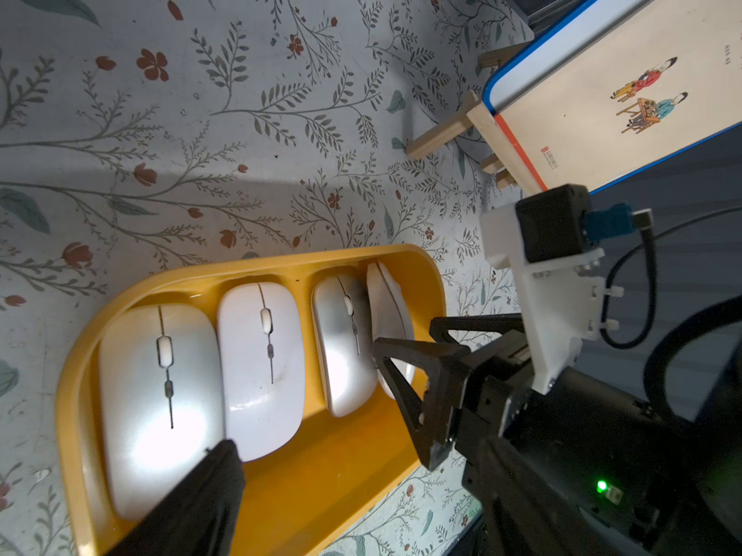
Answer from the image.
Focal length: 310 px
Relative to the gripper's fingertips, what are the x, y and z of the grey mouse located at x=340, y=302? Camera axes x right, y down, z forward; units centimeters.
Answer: (-1.2, -3.2, 14.9)
